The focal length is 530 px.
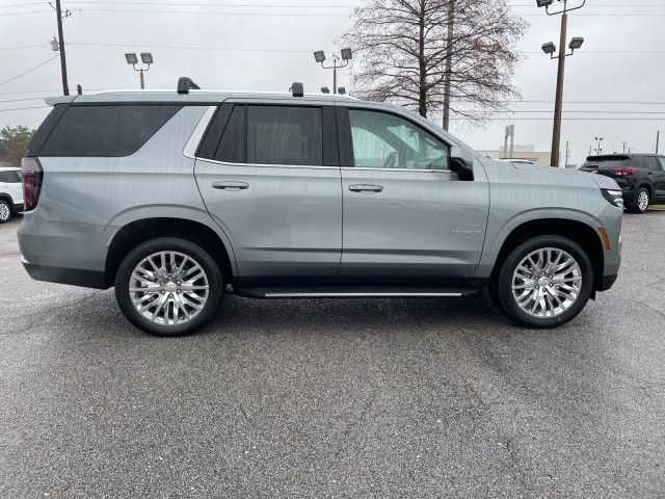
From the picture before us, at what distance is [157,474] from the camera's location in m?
2.44

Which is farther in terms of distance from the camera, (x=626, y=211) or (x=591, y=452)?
(x=626, y=211)

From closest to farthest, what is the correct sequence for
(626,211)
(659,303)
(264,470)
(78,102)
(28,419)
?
(264,470), (28,419), (78,102), (659,303), (626,211)

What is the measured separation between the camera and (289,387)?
3410mm

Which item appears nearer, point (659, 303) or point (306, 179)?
point (306, 179)

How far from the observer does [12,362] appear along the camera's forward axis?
386cm

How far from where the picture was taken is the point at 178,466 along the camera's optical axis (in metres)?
2.50

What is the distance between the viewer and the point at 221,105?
4352 millimetres

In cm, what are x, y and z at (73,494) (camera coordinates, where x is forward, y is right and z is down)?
(229, -113, 107)

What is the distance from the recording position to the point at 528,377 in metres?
3.57

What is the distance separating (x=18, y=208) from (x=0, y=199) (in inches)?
20.2

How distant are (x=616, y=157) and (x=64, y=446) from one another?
15930mm

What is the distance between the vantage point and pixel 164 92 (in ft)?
14.4

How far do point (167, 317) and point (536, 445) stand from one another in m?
2.95

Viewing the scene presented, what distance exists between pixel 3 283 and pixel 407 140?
213 inches

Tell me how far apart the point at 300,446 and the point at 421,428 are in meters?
0.67

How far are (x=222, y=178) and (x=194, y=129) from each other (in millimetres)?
484

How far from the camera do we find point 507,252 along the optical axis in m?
4.62

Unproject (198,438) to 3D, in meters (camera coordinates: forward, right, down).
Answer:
(2.77, -0.70, 0.99)

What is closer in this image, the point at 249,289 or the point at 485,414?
the point at 485,414

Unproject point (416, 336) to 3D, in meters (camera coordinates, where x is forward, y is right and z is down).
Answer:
(4.44, 0.71, 0.73)

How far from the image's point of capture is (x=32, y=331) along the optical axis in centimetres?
460

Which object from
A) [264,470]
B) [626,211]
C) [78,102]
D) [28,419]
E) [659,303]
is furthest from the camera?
[626,211]
